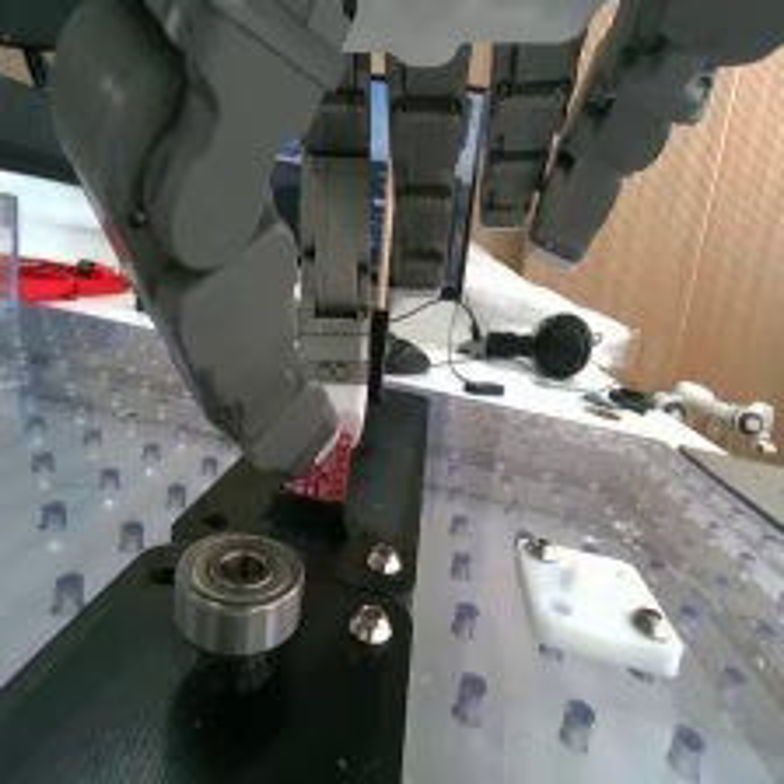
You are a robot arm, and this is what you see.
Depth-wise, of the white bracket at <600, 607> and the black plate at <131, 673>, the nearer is the black plate.
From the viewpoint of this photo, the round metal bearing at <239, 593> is 3 in away.
